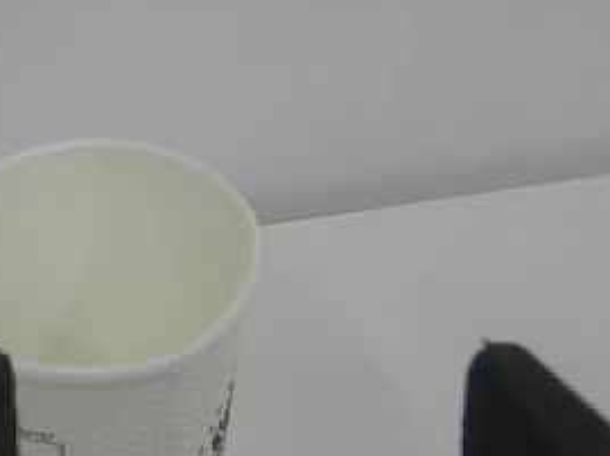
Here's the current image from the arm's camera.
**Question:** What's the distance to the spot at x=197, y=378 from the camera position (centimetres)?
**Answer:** 23.7 centimetres.

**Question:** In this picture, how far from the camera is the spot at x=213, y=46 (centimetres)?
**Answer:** Looks like 43.9 centimetres.

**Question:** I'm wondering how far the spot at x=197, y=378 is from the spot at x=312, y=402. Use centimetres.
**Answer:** I'd say 15.7 centimetres.

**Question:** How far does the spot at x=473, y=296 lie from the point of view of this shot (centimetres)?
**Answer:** Close to 44.5 centimetres.

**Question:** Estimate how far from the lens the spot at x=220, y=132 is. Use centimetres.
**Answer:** Somewhere near 46.7 centimetres.

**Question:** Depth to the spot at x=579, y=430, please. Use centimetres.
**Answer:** Its depth is about 10.0 centimetres.

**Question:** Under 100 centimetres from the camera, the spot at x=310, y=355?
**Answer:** yes

